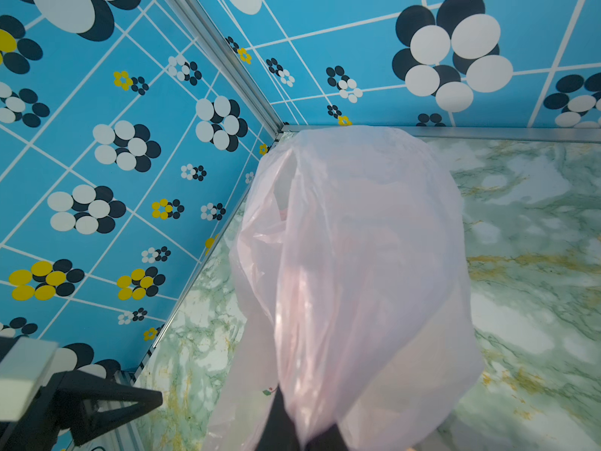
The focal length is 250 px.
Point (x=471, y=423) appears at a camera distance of two hundred seventy millimetres.
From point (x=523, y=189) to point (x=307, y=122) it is four hundred eighty-five millimetres.
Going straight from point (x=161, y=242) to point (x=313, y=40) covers five hundred thirty-two millimetres.
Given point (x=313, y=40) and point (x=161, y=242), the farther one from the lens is point (x=161, y=242).
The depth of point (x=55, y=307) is four hundred ninety-eight millimetres.
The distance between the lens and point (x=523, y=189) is three hundred thirty-seven millimetres.
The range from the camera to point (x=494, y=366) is two hundred eighty millimetres.
